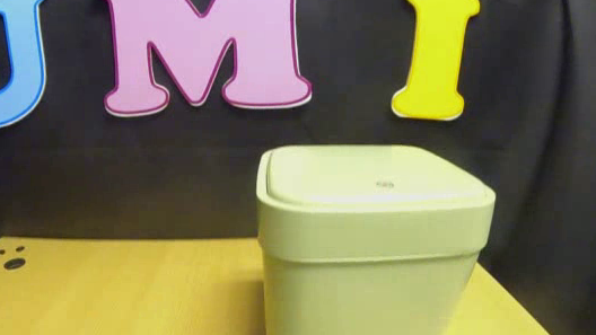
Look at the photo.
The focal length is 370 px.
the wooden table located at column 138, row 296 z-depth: 0.534 meters
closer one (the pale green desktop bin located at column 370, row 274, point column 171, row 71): the pale green desktop bin located at column 370, row 274
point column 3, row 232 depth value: 0.678 meters
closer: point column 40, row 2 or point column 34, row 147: point column 40, row 2
